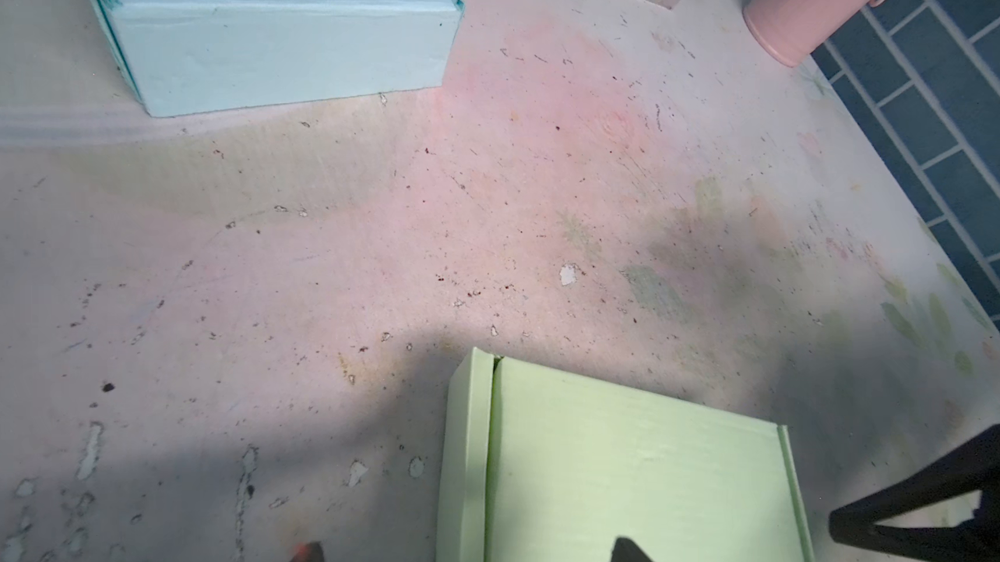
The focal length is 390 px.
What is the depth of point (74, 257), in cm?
14.1
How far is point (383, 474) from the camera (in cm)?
15.5
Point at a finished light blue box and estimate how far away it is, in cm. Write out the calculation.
Location: (229, 28)
Opposite edges: (105, 33), (455, 33)
Span in the image = 455 - 105 = 350 px
True span ≈ 14.9 cm
Depth = focal length · true span / span in the image = 390 · 14.9 / 350 = 16.6 cm
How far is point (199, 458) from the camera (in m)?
0.135
